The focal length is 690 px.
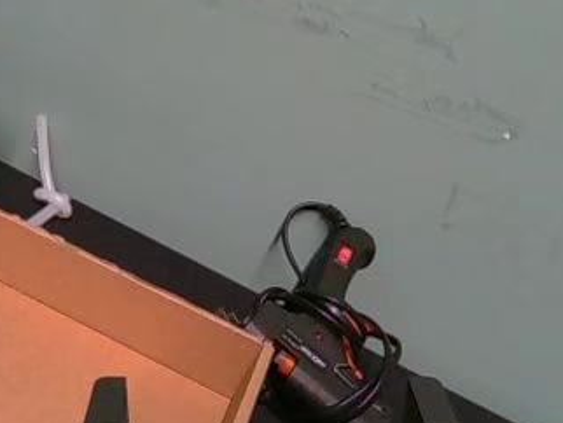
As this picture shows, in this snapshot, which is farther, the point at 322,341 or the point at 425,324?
the point at 425,324

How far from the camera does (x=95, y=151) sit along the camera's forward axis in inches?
17.23

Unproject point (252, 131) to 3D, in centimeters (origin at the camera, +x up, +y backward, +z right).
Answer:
(4.7, -40.7, -1.7)

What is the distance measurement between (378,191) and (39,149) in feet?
0.707

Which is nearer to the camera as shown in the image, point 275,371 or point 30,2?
point 275,371

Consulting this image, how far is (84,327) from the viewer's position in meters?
0.346

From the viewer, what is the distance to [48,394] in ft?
0.986

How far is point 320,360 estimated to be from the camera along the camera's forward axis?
1.120ft

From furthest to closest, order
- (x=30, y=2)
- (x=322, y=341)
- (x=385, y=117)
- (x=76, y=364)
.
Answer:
(x=30, y=2)
(x=385, y=117)
(x=322, y=341)
(x=76, y=364)

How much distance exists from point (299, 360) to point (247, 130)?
0.466 feet

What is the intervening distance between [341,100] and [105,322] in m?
0.175

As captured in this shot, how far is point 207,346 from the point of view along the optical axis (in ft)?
1.100

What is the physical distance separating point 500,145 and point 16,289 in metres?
0.267

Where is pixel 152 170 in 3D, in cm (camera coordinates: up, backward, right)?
(2.6, -43.2, -8.2)

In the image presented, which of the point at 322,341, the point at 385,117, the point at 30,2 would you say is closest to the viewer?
the point at 322,341

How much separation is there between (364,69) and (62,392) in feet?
0.742

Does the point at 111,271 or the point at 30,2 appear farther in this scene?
the point at 30,2

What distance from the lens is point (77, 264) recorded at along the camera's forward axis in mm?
335

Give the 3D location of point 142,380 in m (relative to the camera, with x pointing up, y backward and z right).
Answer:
(-0.081, -0.330, -0.067)

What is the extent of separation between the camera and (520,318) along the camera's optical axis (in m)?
0.410

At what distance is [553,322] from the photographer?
40.6cm

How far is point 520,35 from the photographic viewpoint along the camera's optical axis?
1.161 ft

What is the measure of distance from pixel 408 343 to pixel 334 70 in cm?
17.4
